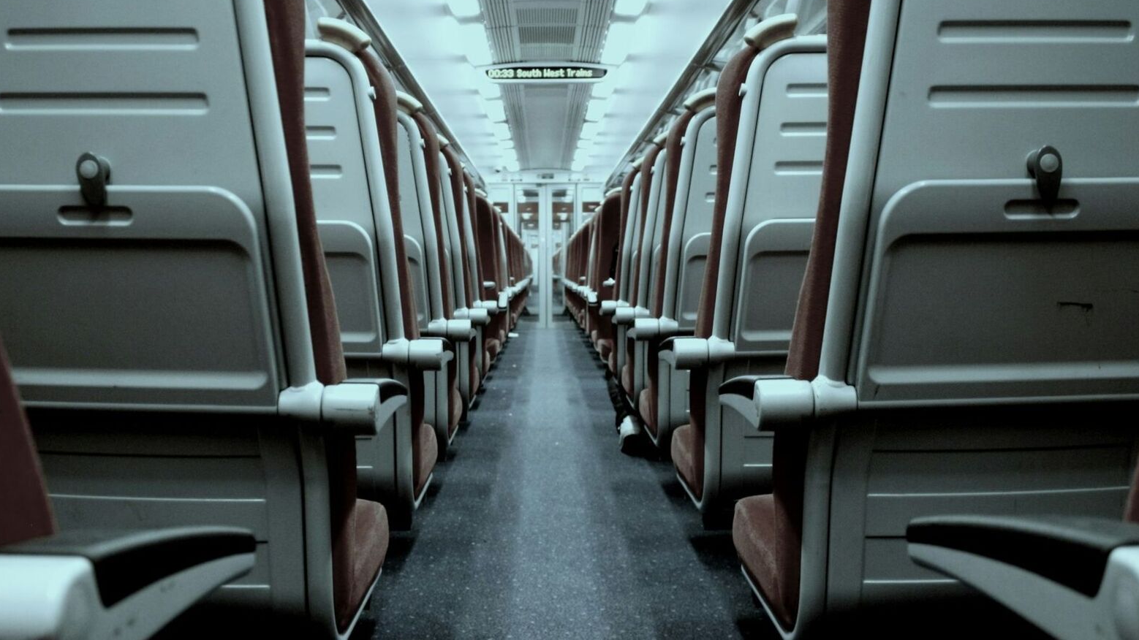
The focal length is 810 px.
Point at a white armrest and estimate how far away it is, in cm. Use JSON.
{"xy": [785, 400], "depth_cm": 108.9}
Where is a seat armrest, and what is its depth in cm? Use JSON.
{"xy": [1042, 542], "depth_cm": 63.7}
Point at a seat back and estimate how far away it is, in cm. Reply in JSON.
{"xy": [155, 220], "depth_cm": 106.5}
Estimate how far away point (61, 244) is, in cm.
108.4
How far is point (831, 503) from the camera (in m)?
1.140
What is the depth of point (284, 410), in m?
1.100
